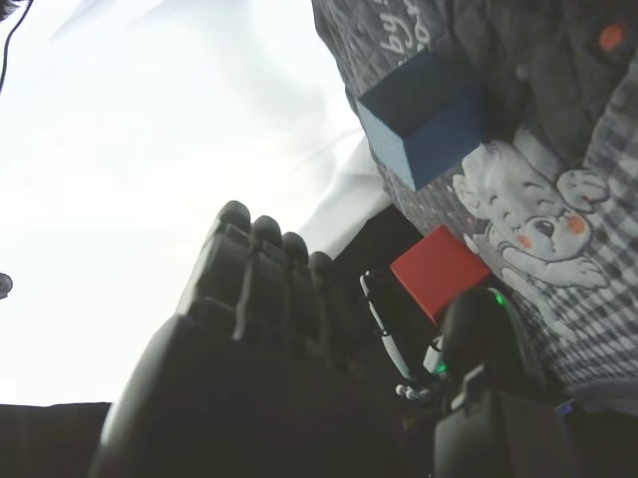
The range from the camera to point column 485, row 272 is 35.0 centimeters.
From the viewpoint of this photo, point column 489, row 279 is 35.5 centimeters away.
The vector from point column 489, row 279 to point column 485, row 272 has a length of 1.1 centimeters.
